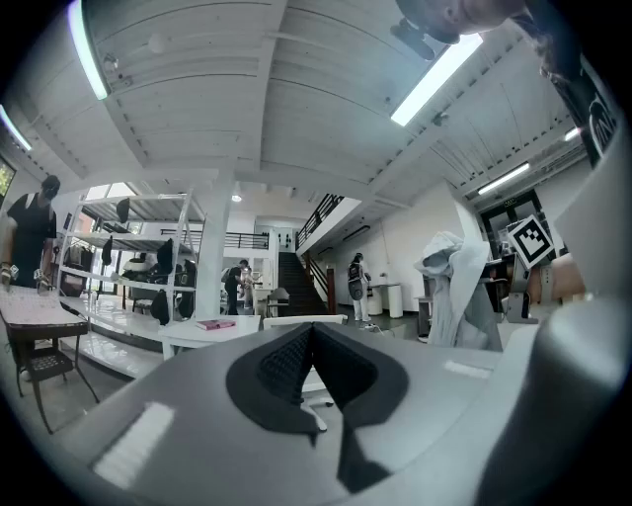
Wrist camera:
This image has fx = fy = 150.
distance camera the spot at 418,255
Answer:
about 9.9 feet
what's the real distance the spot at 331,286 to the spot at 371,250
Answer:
about 5.4 feet
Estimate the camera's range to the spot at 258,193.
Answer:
about 26.8 feet
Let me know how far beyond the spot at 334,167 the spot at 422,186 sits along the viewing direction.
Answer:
about 1.3 feet
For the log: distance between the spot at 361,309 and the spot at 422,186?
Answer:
about 10.1 feet
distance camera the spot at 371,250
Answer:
about 14.4 feet
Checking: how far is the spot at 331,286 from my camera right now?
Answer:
about 13.8 feet
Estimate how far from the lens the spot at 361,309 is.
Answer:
about 10.5 feet
